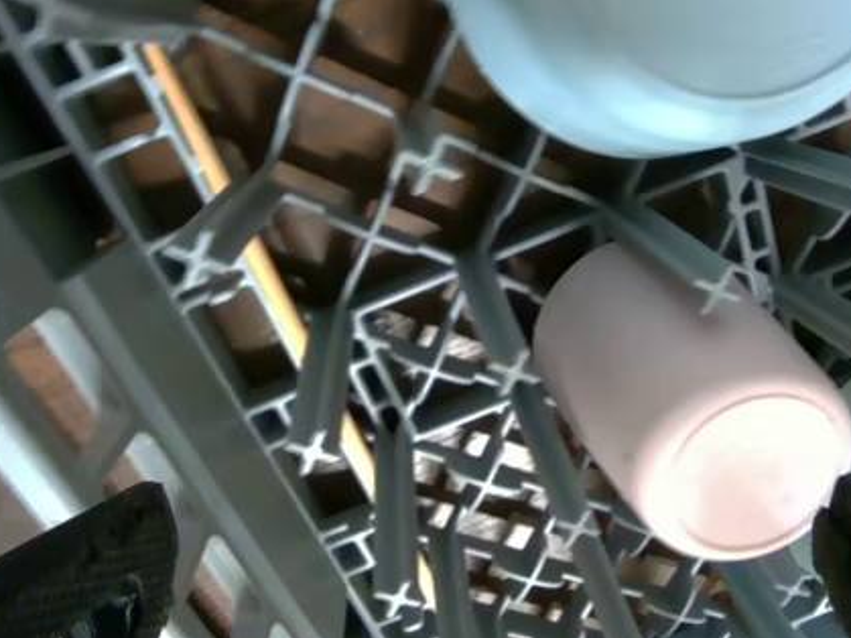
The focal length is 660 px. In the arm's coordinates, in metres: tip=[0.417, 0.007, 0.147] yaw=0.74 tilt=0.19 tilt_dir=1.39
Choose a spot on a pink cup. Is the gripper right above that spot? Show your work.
Pink cup: pixel (701, 403)
Spot straight below the gripper: (427, 270)
Gap right in the image ≈ 0.058 m
Gap up in the image ≈ -0.008 m
Image right, in the arm's axes = (cos(yaw), sin(yaw)) = (cos(0.74), sin(0.74)) = (0.738, 0.674)
Image up, in the arm's axes = (-sin(yaw), cos(yaw)) = (-0.674, 0.738)
Move = gap right × image right + gap up × image up = 0.058 × (0.738, 0.674) + (-0.008) × (-0.674, 0.738) = (0.048, 0.033) m
Goal = tip + move = (0.417, 0.007) + (0.048, 0.033) = (0.465, 0.040) m
Distance to move = √(0.048² + 0.033²) = 0.058 m
Lined up (within 0.02 m)? 0.058 ≥ 0.02, so no
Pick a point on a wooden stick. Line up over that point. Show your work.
Wooden stick: pixel (273, 287)
Spot straight below the gripper: (427, 270)
Gap right in the image ≈ -0.051 m
Gap up in the image ≈ -0.002 m
Image right, in the arm's axes = (cos(yaw), sin(yaw)) = (cos(0.74), sin(0.74)) = (0.738, 0.674)
Image up, in the arm's axes = (-sin(yaw), cos(yaw)) = (-0.674, 0.738)
Move = gap right × image right + gap up × image up = -0.051 × (0.738, 0.674) + (-0.002) × (-0.674, 0.738) = (-0.036, -0.036) m
Goal = tip + move = (0.417, 0.007) + (-0.036, -0.036) = (0.381, -0.029) m
Distance to move = √((-0.036)² + (-0.036)²) = 0.051 m
Lined up before the move (within 0.02 m)? 0.051 ≥ 0.02, so no
